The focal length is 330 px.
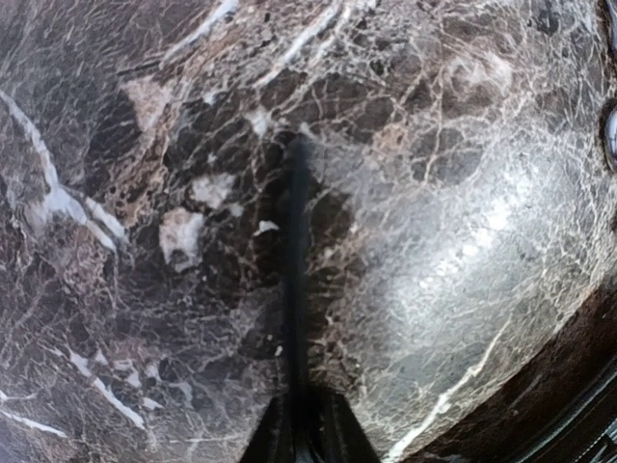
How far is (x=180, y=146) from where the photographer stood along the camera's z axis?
75mm

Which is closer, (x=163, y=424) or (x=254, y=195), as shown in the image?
(x=254, y=195)

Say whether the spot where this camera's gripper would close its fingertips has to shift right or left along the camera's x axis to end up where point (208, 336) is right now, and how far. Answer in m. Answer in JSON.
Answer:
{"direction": "left", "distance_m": 0.028}

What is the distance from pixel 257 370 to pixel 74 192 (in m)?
0.074

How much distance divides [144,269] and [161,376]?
37 mm

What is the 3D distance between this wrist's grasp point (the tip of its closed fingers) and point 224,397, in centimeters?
2.7

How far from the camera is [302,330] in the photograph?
87mm

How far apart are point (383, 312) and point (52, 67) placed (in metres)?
0.119

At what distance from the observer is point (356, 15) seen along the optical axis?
0.067 meters

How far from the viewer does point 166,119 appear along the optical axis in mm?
74

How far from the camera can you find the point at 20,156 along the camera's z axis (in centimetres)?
7.6

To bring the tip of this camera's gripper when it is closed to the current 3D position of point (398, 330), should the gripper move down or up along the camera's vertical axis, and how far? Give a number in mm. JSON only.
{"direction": "up", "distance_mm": 27}

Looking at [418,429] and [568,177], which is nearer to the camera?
[568,177]

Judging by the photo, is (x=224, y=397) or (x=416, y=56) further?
(x=224, y=397)

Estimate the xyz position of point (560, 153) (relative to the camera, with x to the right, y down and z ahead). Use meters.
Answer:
(0.075, -0.023, 0.073)

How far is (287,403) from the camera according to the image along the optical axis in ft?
0.274

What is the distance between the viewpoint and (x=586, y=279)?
0.082 m

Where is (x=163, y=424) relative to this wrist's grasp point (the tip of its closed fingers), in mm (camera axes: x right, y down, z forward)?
(-52, 16, 6)

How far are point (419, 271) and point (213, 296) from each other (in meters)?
0.055

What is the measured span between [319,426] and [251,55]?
0.092m

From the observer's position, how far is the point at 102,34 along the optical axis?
6.7 cm

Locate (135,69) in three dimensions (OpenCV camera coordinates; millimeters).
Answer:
(-42, -41, 70)

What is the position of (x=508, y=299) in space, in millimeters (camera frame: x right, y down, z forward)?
(62, 20, 84)

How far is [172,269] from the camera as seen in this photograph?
8.3 cm
